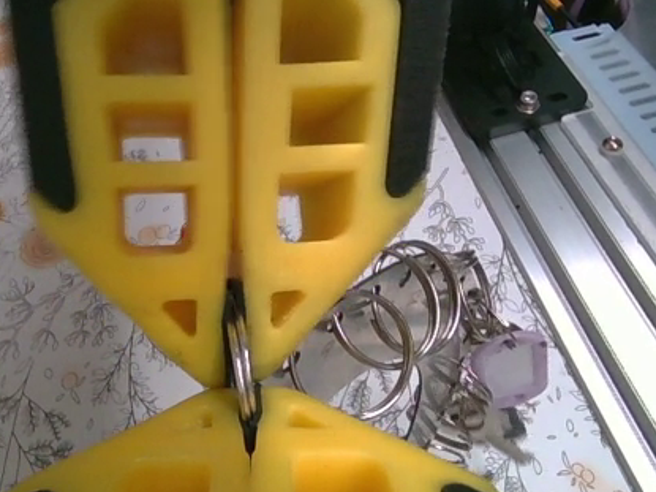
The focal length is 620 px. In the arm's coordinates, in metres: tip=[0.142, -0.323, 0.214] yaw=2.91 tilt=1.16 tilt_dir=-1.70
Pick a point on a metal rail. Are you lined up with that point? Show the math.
Metal rail: at (644, 176)
Where the gripper would land if it went straight down: (249, 419)
Offset right in the image ≈ 0.173 m
Offset up in the image ≈ 0.183 m
Image right, in the arm's axes = (cos(yaw), sin(yaw)) = (cos(2.91), sin(2.91)) = (-0.973, 0.230)
Image up, in the arm's axes = (-sin(yaw), cos(yaw)) = (-0.230, -0.973)
Move = offset right · image right + offset up · image up = 0.173 · (-0.973, 0.230) + 0.183 · (-0.230, -0.973) = (-0.210, -0.138) m
Target = tip + move = (0.142, -0.323) + (-0.210, -0.138) = (-0.068, -0.461) m
Length of the move = √((-0.210)² + (-0.138)²) = 0.251 m
Lined up (within 0.02 m)? 0.251 ≥ 0.02, so no
